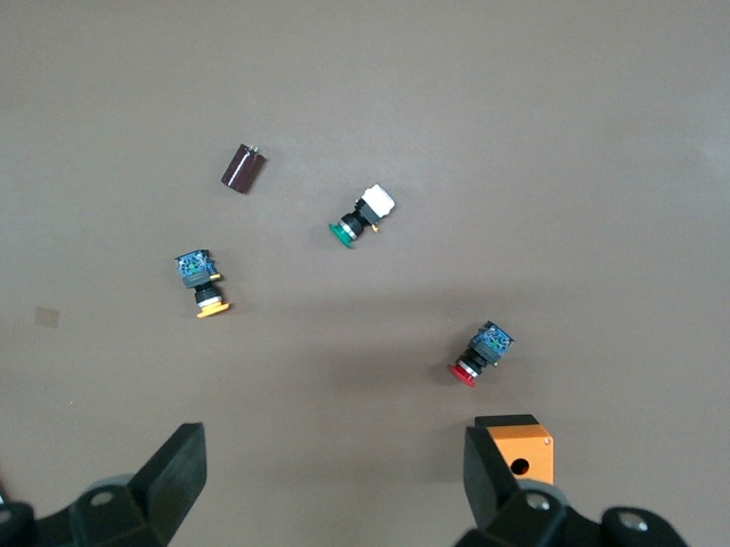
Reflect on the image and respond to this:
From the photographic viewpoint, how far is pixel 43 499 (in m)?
0.593

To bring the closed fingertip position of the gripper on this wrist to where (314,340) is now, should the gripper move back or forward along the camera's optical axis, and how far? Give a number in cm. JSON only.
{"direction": "forward", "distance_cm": 39.7}

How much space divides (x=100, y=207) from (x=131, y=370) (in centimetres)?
21.1

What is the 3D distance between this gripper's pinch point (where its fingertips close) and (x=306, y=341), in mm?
404

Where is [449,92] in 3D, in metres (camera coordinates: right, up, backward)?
(0.097, 0.217, -0.522)

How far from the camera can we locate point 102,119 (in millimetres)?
532

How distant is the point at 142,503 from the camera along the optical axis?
0.113 m

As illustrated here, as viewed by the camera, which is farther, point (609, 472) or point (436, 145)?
point (609, 472)

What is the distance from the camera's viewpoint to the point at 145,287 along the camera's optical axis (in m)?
0.556

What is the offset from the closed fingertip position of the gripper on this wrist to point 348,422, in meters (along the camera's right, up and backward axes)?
(-0.014, -0.131, -0.409)

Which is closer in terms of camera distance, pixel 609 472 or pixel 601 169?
pixel 601 169

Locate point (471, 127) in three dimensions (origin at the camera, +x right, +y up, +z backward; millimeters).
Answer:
(124, 177, -526)

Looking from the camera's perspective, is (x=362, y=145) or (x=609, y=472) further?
(x=609, y=472)

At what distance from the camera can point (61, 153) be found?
1.763 feet

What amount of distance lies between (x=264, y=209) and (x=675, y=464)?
626mm

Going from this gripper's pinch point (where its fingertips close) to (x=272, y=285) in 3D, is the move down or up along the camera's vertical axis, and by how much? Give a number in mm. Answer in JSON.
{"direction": "up", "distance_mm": 47}

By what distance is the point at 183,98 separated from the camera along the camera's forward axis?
0.527 m

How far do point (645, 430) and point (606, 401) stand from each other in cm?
6.6

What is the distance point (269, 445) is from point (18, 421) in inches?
13.18

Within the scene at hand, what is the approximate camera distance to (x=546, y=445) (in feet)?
1.666

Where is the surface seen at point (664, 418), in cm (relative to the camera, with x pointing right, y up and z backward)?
(38.4, -18.6, -56.6)

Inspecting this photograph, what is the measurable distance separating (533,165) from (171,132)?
17.31 inches

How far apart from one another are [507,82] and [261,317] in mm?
413

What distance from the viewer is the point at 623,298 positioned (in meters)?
0.549

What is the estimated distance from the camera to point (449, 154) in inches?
20.89
